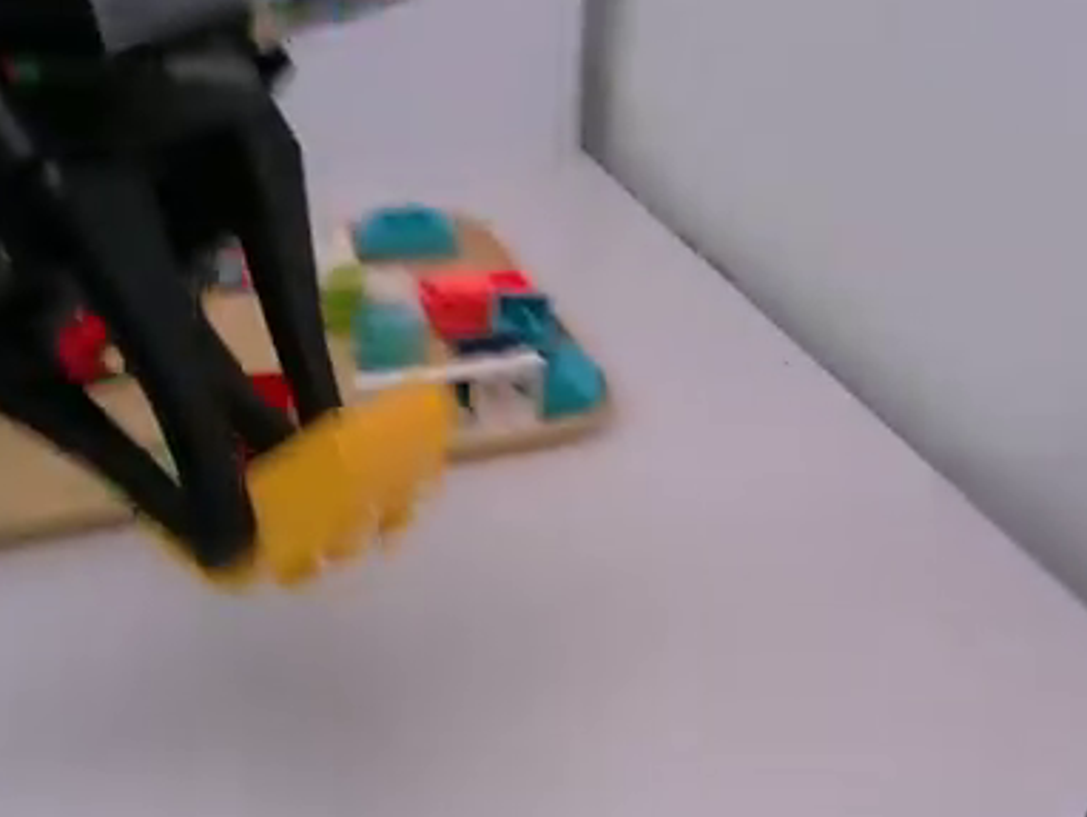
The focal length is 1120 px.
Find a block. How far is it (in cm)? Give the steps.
Location: (405, 232)
Opposite edges: (357, 233), (453, 233)
Size in pixels = 453 − 357 = 96 px
Physical size ≈ 6.1 cm
Depth = focal length × physical size / size in pixels = 1120 × 6.1 / 96 = 71.2 cm
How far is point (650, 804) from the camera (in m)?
0.382
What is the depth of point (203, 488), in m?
0.212
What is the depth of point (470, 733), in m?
0.406
